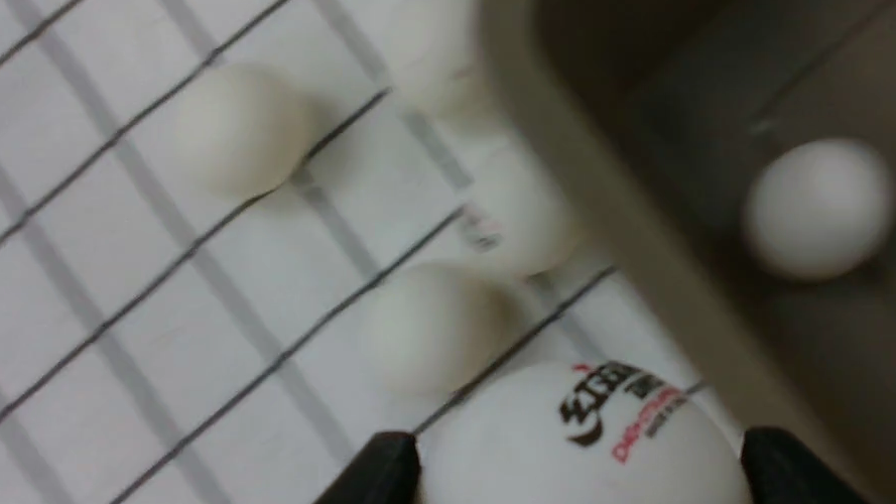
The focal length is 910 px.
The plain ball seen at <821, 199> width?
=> Just about 44 mm.
